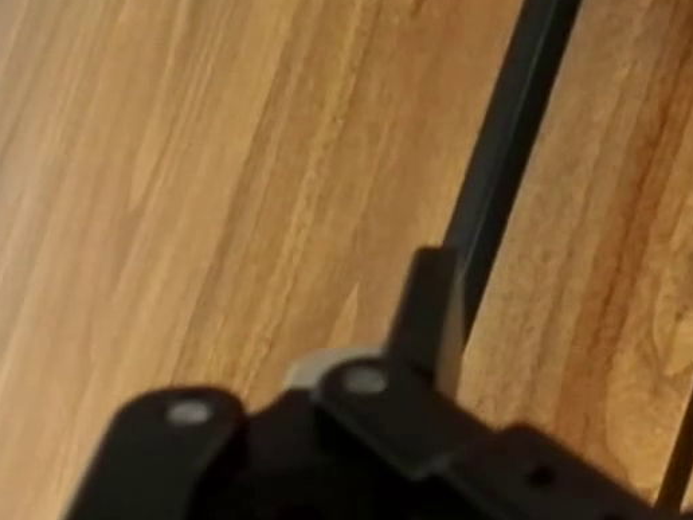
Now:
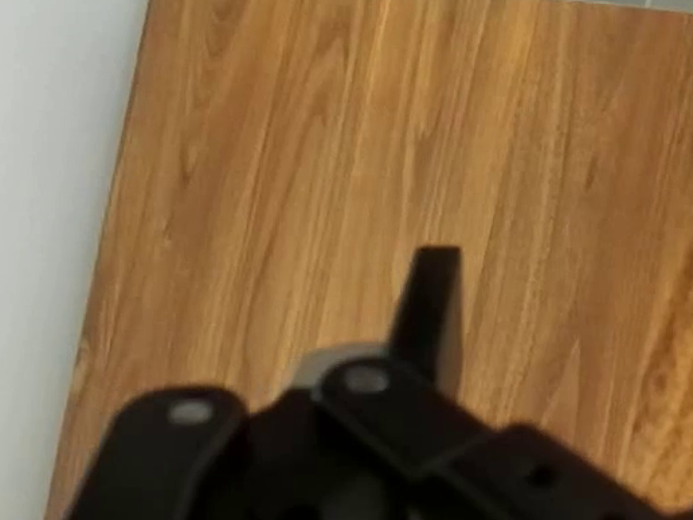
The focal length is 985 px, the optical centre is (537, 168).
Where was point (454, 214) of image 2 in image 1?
[227, 72]
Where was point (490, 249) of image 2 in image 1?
[263, 125]
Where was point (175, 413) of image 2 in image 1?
on the gripper
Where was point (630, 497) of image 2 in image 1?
on the gripper
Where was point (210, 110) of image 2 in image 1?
out of view
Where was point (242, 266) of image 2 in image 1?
out of view
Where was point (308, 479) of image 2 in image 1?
on the gripper
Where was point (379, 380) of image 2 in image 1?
on the gripper
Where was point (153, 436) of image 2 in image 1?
on the gripper
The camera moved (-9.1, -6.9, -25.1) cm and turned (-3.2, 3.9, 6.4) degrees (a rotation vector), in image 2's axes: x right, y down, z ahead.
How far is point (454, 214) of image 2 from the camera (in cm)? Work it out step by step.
Same point in image 1: (227, 72)
Lens distortion: small
With the camera's turn undone = (227, 72) rotated by (3.2, -3.9, -6.4) degrees = (137, 53)
Parallax in x = 137 - 454 = -317 px
Pixels from centre = 137 - 537 = -400 px
Depth = (focal length * move right - pixels from centre * move ahead) / parallax = (985 * (-9.1) - (-400) * (-25.1)) / (-317) = (-8963.5 - 10040) / (-317) = -19003.5 / (-317) = 59.9 cm
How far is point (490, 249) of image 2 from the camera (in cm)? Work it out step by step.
Same point in image 1: (263, 125)
Lens distortion: small
With the camera's turn undone = (263, 125) rotated by (3.2, -3.9, -6.4) degrees = (182, 104)
Parallax in x = 182 - 490 = -308 px
Pixels from centre = 182 - 537 = -355 px
Depth = (focal length * move right - pixels from centre * move ahead) / parallax = (985 * (-9.1) - (-355) * (-25.1)) / (-308) = (-8963.5 - 8910.5) / (-308) = -17874 / (-308) = 58.0 cm
